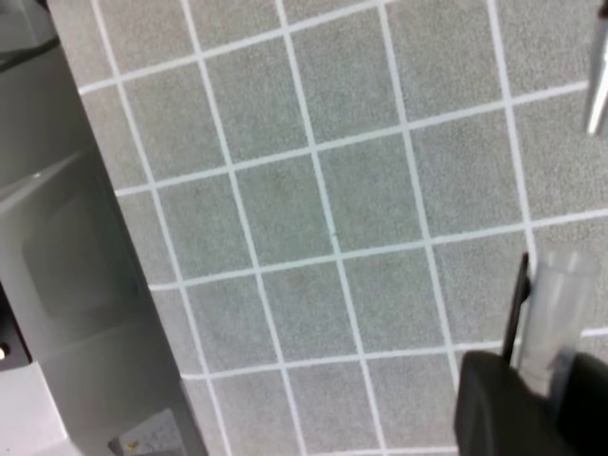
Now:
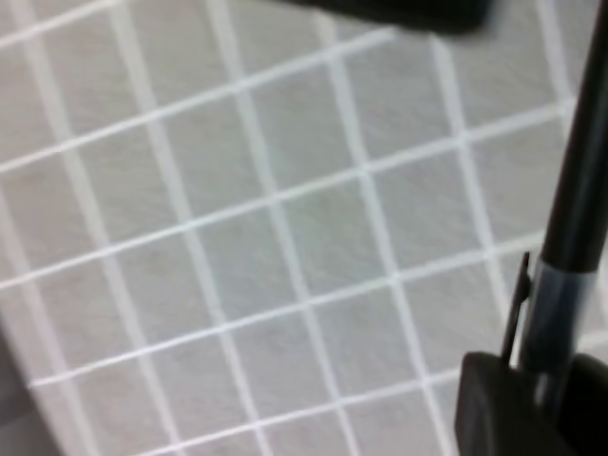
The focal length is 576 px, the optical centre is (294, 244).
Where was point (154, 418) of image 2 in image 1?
[258, 336]
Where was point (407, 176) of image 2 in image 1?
[560, 114]
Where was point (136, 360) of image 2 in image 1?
[247, 278]
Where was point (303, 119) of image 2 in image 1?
[454, 43]
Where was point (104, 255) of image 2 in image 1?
[229, 171]
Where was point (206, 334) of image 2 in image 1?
[319, 261]
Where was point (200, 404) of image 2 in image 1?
[305, 328]
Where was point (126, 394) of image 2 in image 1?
[234, 310]
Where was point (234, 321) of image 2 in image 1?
[349, 251]
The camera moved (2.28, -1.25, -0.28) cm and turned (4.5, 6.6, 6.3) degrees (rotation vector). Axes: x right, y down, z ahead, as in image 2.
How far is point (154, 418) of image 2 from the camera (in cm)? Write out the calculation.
Same point in image 1: (258, 336)
Lens distortion: small
With the camera's turn undone = (258, 336) rotated by (-4.5, -6.6, -6.3) degrees = (203, 392)
Parallax in x = 203 - 154 = 49 px
Pixels from centre = 203 - 294 = -91 px
Depth = (focal length × move right - pixels from centre × move ahead) / parallax = (576 × 2.28 - (-91) × (-0.28)) / 49 = (1313.28 - 25.48) / 49 = 1287.8 / 49 = 26.3 cm
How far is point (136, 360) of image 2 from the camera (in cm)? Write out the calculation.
Same point in image 1: (247, 278)
Lens distortion: small
With the camera's turn undone = (247, 278) rotated by (-4.5, -6.6, -6.3) degrees = (185, 333)
Parallax in x = 185 - 136 = 49 px
Pixels from centre = 185 - 294 = -109 px
Depth = (focal length × move right - pixels from centre × move ahead) / parallax = (576 × 2.28 - (-109) × (-0.28)) / 49 = (1313.28 - 30.52) / 49 = 1282.76 / 49 = 26.2 cm
